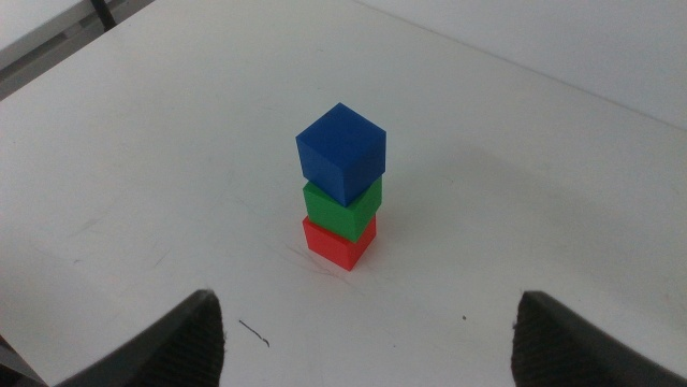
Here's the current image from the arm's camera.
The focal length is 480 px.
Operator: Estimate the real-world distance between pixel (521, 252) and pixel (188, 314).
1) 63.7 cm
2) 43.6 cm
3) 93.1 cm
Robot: 2) 43.6 cm
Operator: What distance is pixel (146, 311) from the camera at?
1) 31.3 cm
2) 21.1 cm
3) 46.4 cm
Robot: 3) 46.4 cm
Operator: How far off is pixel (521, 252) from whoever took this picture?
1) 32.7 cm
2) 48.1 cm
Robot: 2) 48.1 cm
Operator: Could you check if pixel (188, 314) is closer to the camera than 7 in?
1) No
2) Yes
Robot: 2) Yes
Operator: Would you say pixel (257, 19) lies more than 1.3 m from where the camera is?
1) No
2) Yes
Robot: 1) No
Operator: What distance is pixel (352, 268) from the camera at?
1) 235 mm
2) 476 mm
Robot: 2) 476 mm
